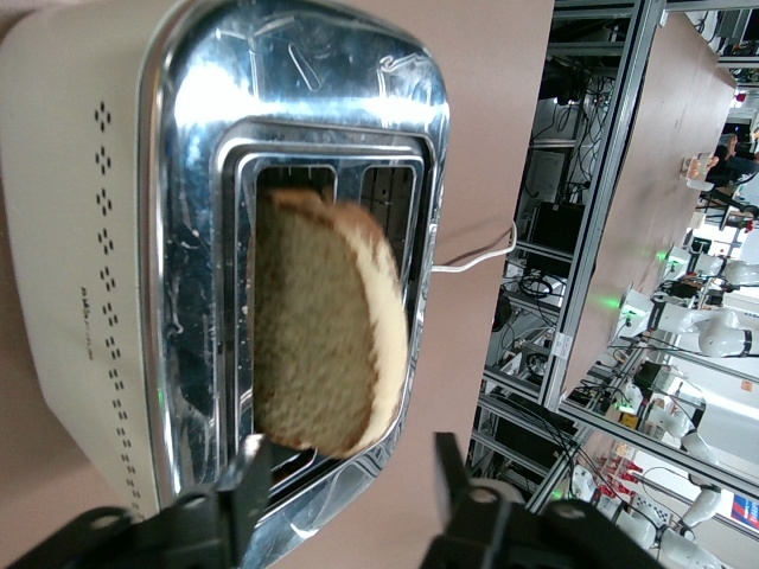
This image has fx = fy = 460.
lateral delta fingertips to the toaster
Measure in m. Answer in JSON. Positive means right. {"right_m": -0.050}
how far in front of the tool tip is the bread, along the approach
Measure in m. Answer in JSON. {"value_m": 0.007}
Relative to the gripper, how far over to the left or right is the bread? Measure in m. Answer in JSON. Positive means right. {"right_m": -0.009}
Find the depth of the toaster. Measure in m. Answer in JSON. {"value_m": 0.135}
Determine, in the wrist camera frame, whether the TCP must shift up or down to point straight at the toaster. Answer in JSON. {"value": "up"}
